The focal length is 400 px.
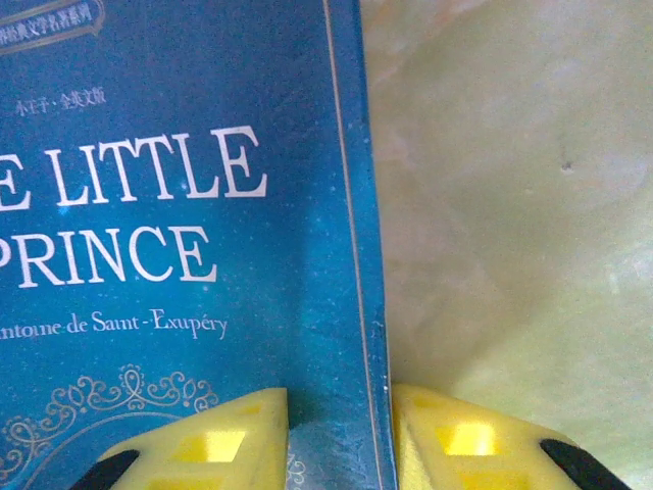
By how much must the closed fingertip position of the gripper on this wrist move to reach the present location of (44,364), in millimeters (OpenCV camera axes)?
(-73, -7, 5)

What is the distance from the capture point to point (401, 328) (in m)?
0.08

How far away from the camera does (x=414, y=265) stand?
0.251ft

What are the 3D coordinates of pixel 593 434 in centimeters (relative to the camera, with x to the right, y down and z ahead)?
(5.0, 3.6, 7.5)

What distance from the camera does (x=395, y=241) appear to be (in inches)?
3.00

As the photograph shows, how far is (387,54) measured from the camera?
2.58 inches

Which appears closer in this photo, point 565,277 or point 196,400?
point 565,277

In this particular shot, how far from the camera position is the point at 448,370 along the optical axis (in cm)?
8.1

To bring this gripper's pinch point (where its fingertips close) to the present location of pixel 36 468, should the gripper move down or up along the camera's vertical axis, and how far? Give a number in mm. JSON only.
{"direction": "down", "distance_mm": 21}

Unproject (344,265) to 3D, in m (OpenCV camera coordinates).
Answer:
(0.003, 0.004, 0.078)

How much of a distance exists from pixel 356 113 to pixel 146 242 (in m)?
0.05

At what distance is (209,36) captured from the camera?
0.233ft

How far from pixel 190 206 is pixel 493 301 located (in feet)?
0.20

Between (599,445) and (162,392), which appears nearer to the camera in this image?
(599,445)

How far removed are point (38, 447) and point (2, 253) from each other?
0.05 metres

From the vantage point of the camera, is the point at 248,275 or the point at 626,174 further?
the point at 248,275

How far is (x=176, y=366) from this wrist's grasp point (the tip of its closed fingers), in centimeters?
3.9

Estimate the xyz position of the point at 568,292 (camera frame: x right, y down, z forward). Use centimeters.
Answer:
(4.1, 0.8, 6.8)

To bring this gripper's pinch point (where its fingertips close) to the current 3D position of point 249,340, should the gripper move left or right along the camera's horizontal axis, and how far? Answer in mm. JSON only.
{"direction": "left", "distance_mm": 19}

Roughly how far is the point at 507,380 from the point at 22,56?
0.12 m

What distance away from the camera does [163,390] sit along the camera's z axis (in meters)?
0.10

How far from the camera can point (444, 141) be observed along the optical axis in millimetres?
67

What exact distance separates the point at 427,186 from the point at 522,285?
0.080ft

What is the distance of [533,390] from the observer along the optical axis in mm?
76

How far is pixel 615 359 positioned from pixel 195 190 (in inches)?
3.30
